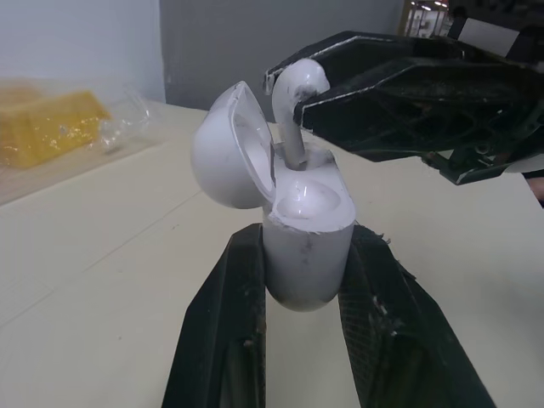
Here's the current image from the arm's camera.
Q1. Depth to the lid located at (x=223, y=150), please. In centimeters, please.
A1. 7 cm.

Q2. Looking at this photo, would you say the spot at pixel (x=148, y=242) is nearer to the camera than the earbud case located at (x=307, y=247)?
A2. No.

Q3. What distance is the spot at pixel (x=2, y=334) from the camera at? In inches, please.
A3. 8 in.

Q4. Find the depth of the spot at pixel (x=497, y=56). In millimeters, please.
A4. 98 mm.

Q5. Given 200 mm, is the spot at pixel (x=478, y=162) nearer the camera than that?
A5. Yes.

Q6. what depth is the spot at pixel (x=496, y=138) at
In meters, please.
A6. 0.10 m.

